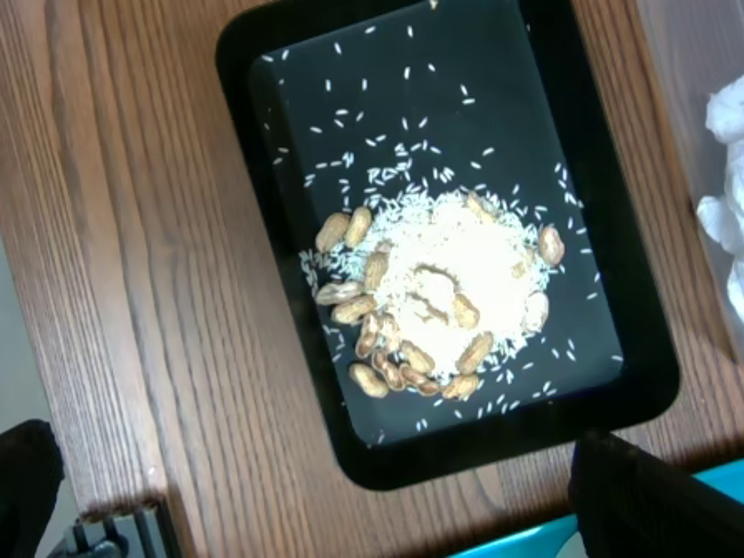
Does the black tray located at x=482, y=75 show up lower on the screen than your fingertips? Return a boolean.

False

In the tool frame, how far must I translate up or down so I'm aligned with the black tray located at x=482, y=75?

3.1 cm up

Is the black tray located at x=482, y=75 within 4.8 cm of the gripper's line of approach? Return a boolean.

False

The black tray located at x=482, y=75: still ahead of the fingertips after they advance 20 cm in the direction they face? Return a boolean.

True

